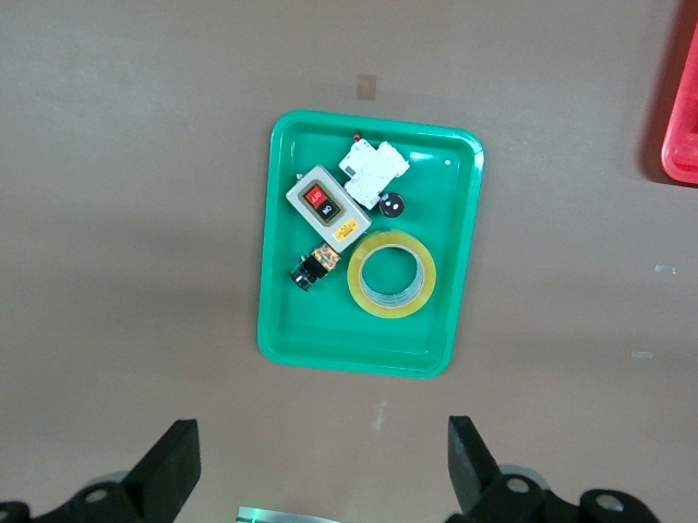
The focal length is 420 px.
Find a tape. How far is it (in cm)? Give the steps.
Location: (396, 305)
Edge pixels: (392, 230), (392, 318)
Size in pixels = 318 − 230 = 88 px
Physical size ≈ 11.3 cm
Distance = focal length × physical size ÷ size in pixels = 420 × 11.3 ÷ 88 = 53.9 cm
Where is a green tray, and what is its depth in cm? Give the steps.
Location: (319, 329)
Edge pixels: (351, 370), (380, 120)
Size in pixels = √((380 − 351)² + (370 − 120)²) = 252 px
Physical size ≈ 33.0 cm
Distance = focal length × physical size ÷ size in pixels = 420 × 33.0 ÷ 252 = 55.0 cm
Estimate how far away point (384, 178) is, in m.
0.52
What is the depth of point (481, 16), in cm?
51.0
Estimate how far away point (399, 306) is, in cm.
53.8
